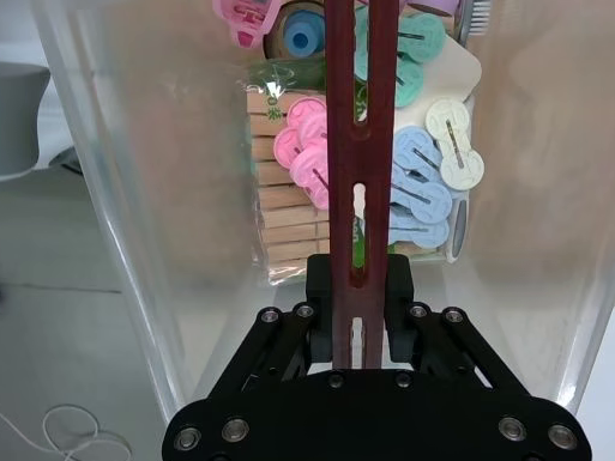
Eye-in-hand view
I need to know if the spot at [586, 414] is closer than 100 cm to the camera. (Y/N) Y
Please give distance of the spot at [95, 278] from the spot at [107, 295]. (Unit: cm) 5 cm
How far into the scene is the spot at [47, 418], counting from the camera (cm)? 120 cm
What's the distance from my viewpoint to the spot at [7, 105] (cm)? 35 cm
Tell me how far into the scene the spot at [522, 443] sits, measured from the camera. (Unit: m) 0.10 m
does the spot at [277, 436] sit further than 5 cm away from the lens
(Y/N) Y
